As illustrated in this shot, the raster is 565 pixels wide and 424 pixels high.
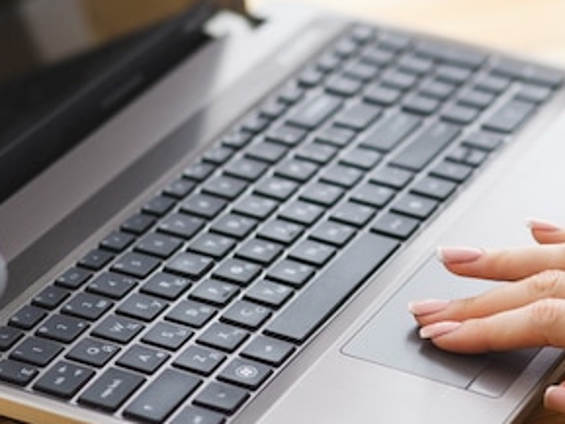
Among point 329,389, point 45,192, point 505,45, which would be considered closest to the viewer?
point 329,389

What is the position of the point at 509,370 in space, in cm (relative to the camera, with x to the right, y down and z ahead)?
(11, 8, 74)

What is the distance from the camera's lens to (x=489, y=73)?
1.02m

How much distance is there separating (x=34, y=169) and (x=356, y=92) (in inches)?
8.6

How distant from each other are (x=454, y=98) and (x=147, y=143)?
20 cm

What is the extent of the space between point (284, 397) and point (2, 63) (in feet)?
1.01

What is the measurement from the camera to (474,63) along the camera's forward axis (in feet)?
3.37

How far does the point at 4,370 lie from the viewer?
2.46 ft

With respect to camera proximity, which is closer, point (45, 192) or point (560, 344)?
point (560, 344)

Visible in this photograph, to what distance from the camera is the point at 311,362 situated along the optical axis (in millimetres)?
747

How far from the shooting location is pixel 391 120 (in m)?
0.97

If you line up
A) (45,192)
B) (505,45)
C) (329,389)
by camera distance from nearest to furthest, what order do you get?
1. (329,389)
2. (45,192)
3. (505,45)

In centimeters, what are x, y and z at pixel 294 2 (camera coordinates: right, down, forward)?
(1, -15, 111)

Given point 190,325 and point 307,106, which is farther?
point 307,106

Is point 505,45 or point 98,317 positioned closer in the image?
point 98,317

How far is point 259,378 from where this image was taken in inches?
28.8

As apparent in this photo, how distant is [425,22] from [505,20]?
61 mm

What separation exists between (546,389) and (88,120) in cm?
36

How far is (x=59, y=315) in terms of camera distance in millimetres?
784

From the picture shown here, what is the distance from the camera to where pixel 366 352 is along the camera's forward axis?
0.75m

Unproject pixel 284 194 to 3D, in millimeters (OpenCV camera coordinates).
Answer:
(1, -10, 887)

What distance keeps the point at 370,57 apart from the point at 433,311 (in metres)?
0.31

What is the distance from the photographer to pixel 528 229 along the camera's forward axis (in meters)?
0.85
